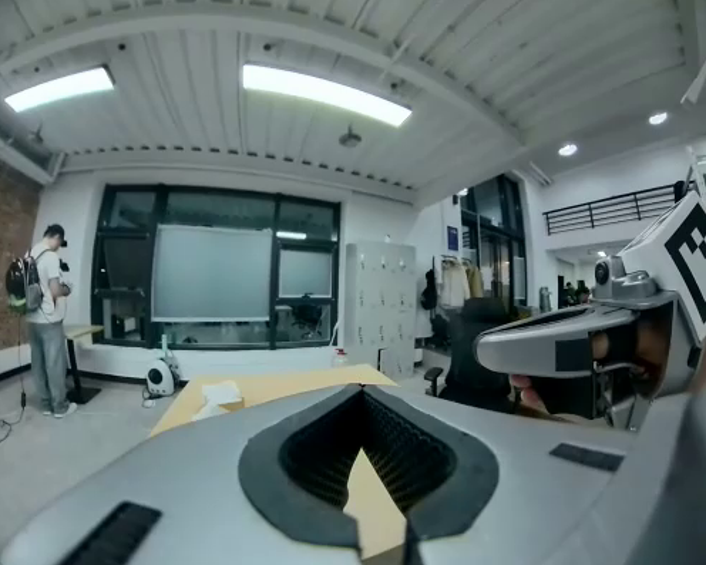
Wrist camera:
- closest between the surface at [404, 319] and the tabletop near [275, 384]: tabletop near [275, 384]
